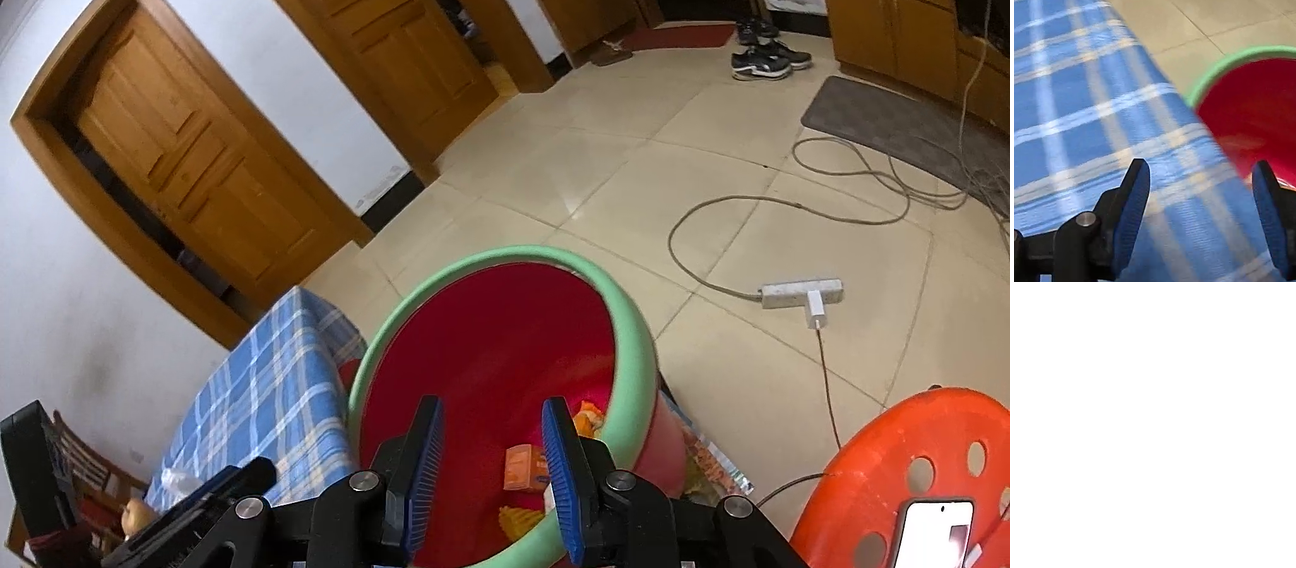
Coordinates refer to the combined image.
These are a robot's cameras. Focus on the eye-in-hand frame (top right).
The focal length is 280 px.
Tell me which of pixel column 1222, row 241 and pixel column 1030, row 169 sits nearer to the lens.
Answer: pixel column 1222, row 241
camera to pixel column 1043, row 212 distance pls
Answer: ~17.1 centimeters
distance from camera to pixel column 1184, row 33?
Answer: ~112.5 centimeters
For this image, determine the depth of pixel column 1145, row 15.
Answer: ~120.1 centimeters
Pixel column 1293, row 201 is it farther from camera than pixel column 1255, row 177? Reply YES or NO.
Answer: NO
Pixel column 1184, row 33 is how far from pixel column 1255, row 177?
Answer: ~112.2 centimeters
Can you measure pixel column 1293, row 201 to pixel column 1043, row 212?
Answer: ~15.1 centimeters
